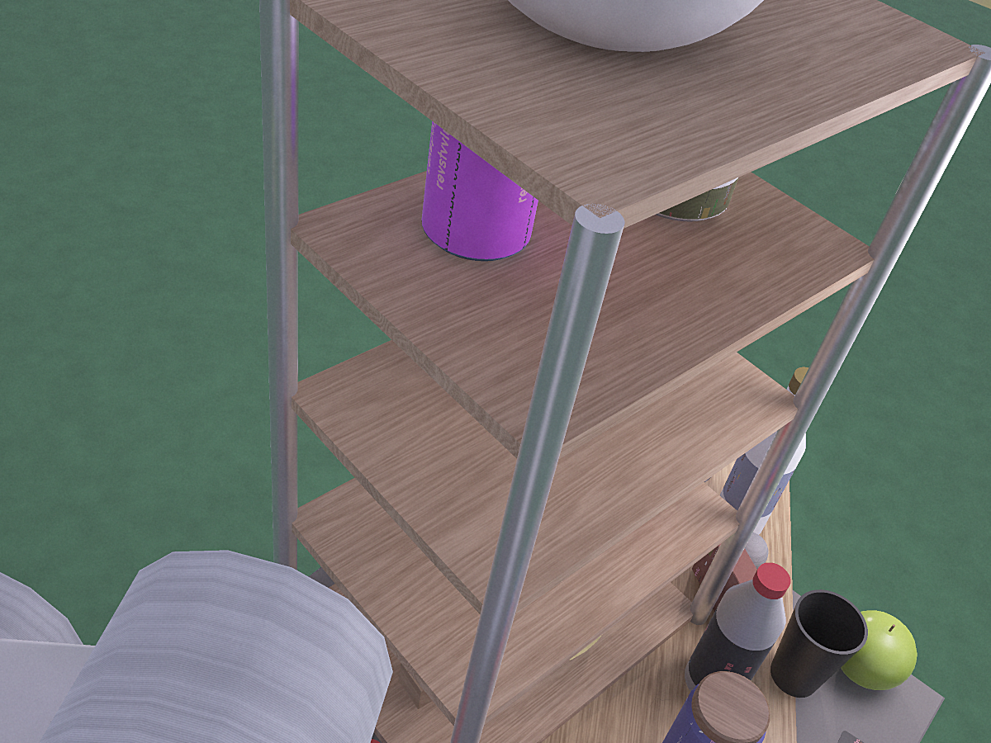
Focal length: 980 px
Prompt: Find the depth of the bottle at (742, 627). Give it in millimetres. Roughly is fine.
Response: roughly 882 millimetres

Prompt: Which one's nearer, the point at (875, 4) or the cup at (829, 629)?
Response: the point at (875, 4)

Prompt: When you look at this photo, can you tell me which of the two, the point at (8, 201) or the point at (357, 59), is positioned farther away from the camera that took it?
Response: the point at (8, 201)

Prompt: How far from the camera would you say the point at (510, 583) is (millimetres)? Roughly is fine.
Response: roughly 584 millimetres

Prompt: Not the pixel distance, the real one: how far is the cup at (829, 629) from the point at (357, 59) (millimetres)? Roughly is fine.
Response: roughly 751 millimetres

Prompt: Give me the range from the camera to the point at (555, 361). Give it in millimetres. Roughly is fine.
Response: roughly 461 millimetres

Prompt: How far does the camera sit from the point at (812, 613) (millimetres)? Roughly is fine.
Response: roughly 980 millimetres

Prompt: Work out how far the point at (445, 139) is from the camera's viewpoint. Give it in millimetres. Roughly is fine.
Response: roughly 588 millimetres

